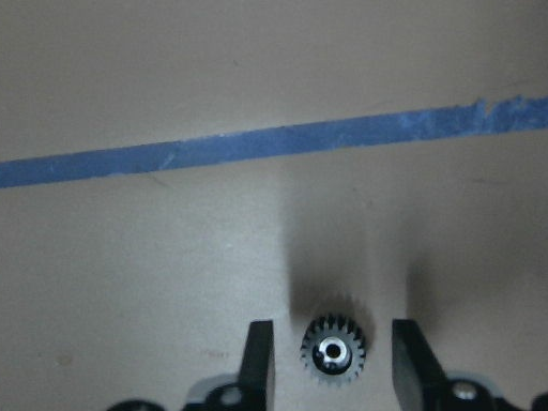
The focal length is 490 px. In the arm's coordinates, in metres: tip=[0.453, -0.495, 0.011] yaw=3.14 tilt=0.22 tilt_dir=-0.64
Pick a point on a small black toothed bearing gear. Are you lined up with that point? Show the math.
Small black toothed bearing gear: at (332, 348)
Where the gripper would land: (334, 349)
Offset right in the image ≈ -0.001 m
Offset up in the image ≈ 0.000 m
Image right, in the arm's axes = (cos(yaw), sin(yaw)) = (cos(3.14), sin(3.14)) = (-1.000, 0.002)
Image up, in the arm's axes = (-sin(yaw), cos(yaw)) = (-0.002, -1.000)
Move = offset right × image right + offset up × image up = -0.001 × (-1.000, 0.002) + 0.000 × (-0.002, -1.000) = (0.001, 0.000) m
New position = tip + move = (0.453, -0.495) + (0.001, 0.000) = (0.454, -0.495) m
Distance to move = √(0.001² + 0.000²) = 0.001 m
Lined up (within 0.02 m)? 0.001 < 0.02, so yes
